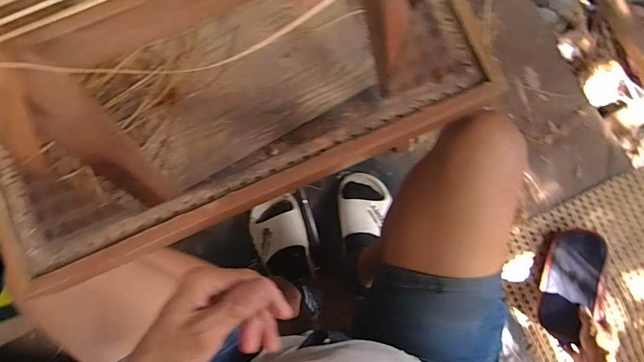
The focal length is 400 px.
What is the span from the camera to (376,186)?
0.804m

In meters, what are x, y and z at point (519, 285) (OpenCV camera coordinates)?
(0.428, 0.224, 0.824)

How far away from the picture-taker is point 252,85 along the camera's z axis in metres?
0.858

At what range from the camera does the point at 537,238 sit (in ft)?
2.669

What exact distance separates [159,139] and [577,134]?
88.1 centimetres

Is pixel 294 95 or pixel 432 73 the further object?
pixel 294 95

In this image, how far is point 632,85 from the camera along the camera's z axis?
917 mm

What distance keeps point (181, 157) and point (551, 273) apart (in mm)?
789

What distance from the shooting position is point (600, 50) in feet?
3.328

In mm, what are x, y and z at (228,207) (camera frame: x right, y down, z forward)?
(-85, 25, 373)

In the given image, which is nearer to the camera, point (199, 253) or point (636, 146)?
point (199, 253)

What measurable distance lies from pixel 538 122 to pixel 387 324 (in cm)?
59.6

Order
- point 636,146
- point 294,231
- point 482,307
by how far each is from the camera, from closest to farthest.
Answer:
point 482,307
point 294,231
point 636,146

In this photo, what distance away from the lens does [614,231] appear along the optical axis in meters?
0.816

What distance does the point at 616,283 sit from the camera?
80.3 centimetres

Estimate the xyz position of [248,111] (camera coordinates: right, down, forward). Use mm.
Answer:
(-151, -143, 855)

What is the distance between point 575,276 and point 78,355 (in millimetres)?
825

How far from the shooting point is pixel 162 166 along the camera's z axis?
83.6cm

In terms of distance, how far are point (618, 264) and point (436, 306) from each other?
622mm

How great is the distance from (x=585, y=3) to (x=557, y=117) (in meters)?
0.413

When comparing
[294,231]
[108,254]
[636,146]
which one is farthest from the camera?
[636,146]

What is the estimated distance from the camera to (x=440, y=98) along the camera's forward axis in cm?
37.9

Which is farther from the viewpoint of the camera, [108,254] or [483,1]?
[483,1]
